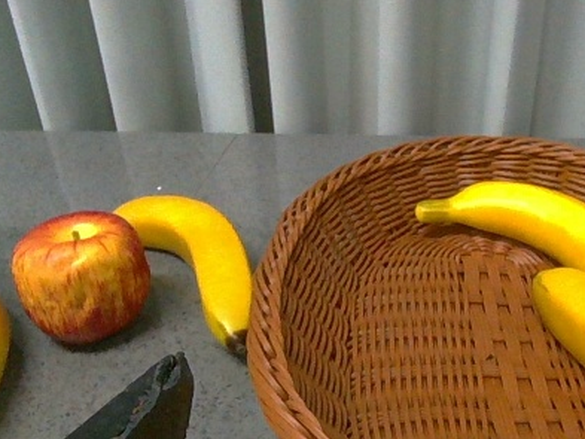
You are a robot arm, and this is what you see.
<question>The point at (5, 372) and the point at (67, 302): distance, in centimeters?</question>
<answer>5.6</answer>
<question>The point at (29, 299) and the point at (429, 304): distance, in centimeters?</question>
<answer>22.4</answer>
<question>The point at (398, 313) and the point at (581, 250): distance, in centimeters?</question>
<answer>11.9</answer>
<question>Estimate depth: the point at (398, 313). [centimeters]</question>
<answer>34.3</answer>
